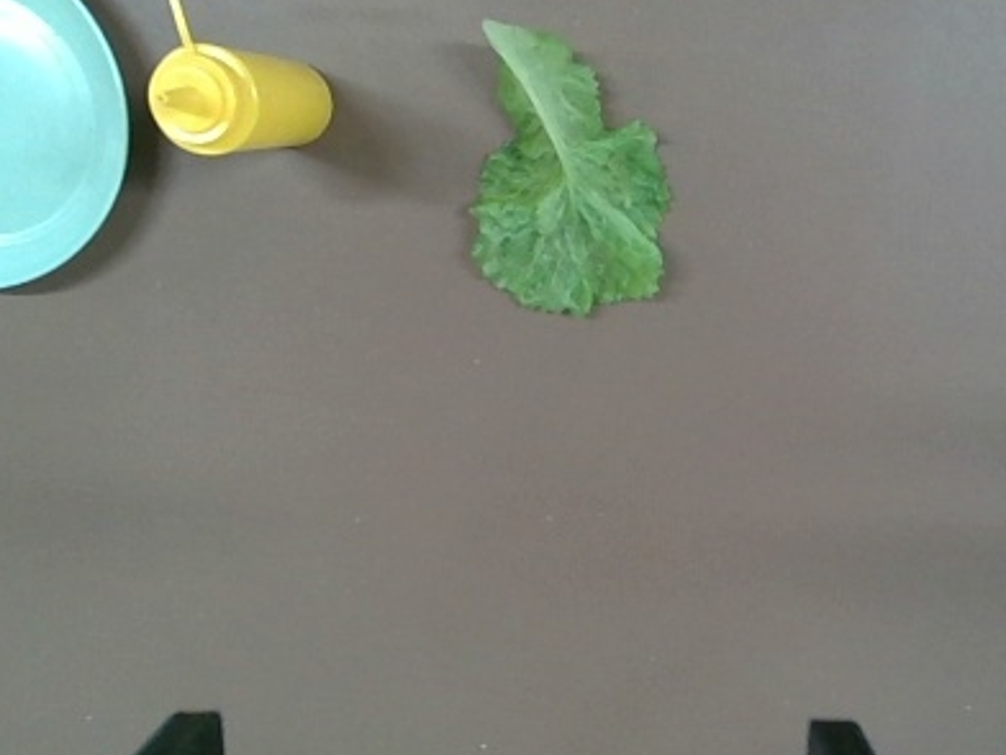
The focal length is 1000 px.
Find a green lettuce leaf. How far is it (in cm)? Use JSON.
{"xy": [571, 206], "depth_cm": 56.3}
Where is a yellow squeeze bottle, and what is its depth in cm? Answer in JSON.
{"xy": [216, 98], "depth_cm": 42.2}
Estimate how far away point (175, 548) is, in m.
0.633
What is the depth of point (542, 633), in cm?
64.7
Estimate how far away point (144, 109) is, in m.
0.570
